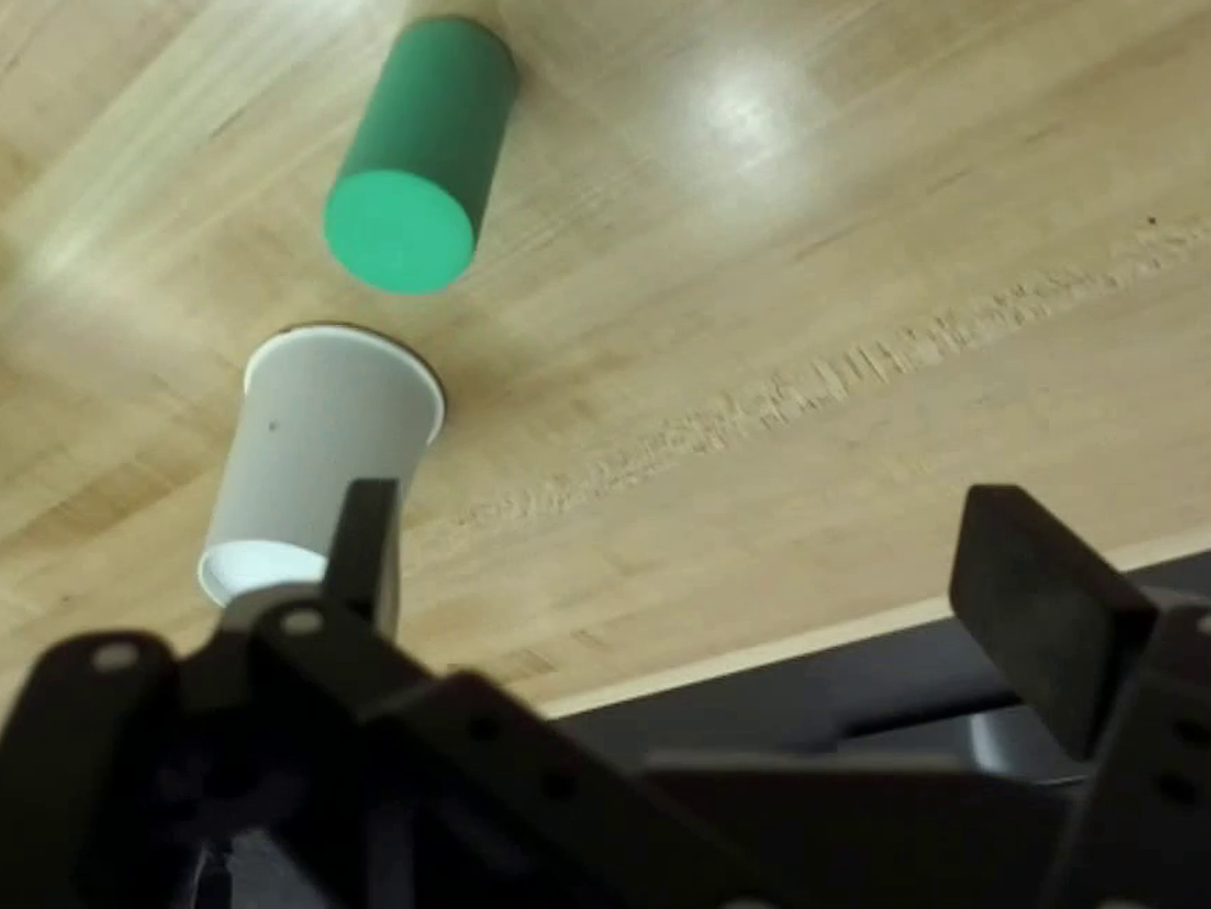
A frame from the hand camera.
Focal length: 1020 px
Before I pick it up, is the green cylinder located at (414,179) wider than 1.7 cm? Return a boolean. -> true
